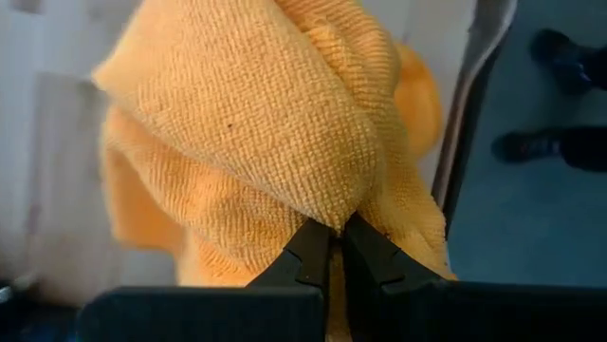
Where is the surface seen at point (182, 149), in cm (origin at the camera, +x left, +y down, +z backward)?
(3.8, -0.7, -9.5)

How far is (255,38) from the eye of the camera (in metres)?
0.092

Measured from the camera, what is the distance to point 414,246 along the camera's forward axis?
0.101 meters

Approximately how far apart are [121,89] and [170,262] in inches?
7.64

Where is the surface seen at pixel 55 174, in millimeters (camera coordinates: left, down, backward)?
(198, 1, -241)

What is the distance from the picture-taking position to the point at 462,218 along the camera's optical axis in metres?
0.255

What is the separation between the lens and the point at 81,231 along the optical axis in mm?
248

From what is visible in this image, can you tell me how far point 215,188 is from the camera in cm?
10.2

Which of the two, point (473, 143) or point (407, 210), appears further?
point (473, 143)

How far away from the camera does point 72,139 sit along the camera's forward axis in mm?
238

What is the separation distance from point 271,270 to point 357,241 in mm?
25

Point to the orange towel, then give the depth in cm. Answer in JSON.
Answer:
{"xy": [275, 133], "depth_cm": 8.9}

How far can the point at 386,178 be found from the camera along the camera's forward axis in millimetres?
107

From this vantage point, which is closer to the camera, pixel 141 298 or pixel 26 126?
pixel 141 298

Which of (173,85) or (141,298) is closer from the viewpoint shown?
(141,298)

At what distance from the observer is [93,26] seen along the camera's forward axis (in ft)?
0.745

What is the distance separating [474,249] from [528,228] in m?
0.051

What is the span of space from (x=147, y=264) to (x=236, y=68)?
22.3cm
